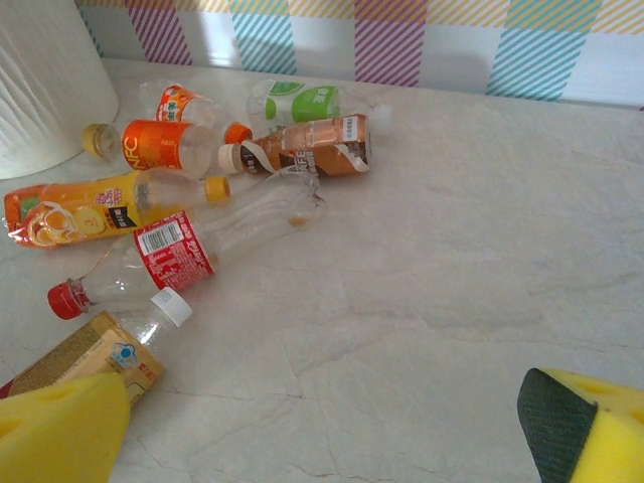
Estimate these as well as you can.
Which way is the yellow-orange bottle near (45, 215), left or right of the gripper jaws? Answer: left
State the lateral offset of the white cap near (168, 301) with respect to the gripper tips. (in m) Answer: left 0.116 meters
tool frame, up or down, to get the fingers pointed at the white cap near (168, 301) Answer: down
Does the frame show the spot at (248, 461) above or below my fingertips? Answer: below
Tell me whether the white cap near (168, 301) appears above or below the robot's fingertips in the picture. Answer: above
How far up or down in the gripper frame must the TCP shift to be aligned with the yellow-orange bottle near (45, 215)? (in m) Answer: down 0.064 meters
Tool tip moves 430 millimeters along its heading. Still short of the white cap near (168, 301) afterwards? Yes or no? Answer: no
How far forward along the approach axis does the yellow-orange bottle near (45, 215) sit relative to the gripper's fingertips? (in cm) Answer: 26.4 centimeters
